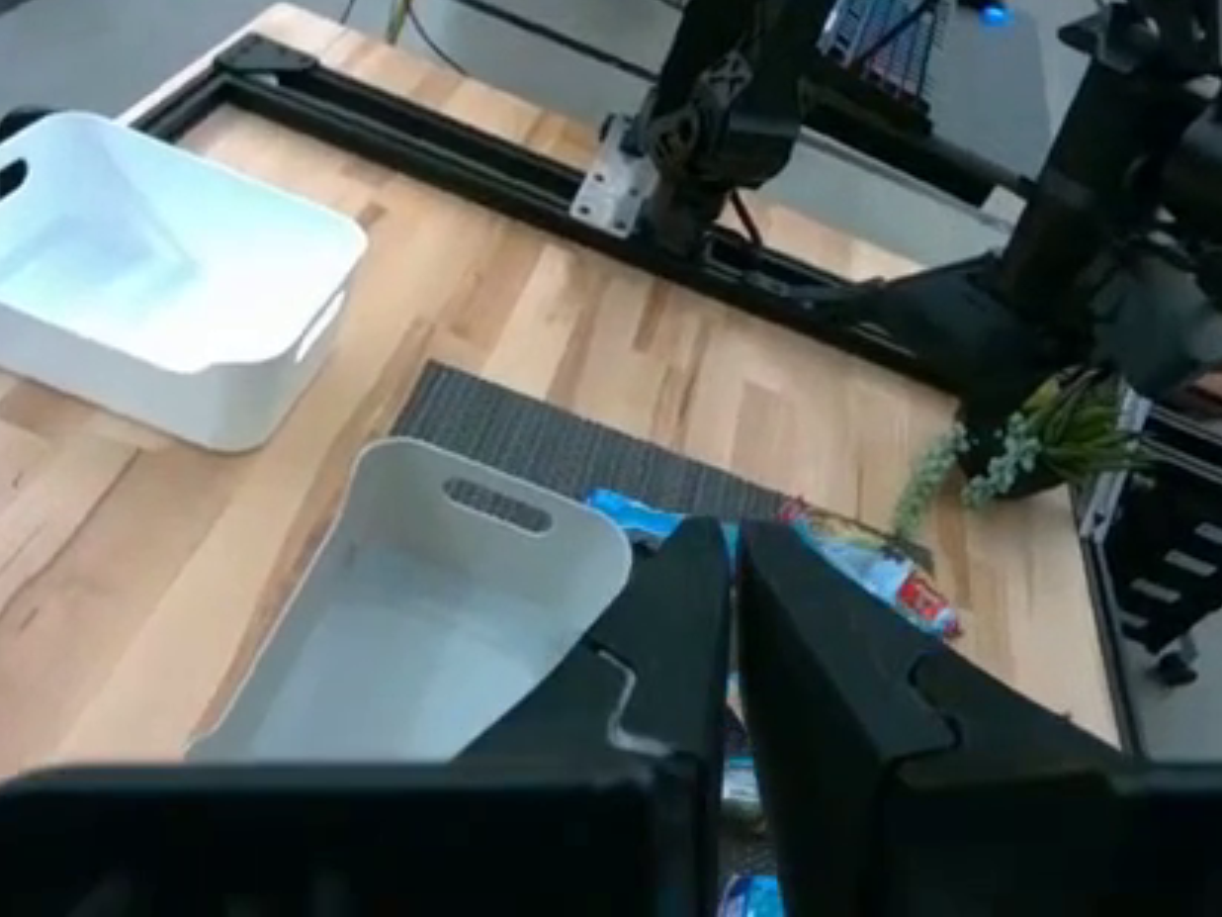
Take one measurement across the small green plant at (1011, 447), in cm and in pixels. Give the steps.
Physical span ≈ 19.1 cm
Edge pixels: (912, 478), (1116, 416)
Span in the image = √((1116 − 912)² + (478 − 416)²) = 213 px
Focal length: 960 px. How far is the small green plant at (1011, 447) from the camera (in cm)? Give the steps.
Distance = focal length × physical span ÷ span in the image = 960 × 19.1 ÷ 213 = 86.1 cm
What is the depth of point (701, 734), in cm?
6.2
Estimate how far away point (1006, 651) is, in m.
0.792
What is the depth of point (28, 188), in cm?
67.4
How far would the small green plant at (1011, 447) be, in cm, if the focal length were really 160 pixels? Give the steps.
Distance = focal length × physical span ÷ span in the image = 160 × 19.1 ÷ 213 = 14.3 cm
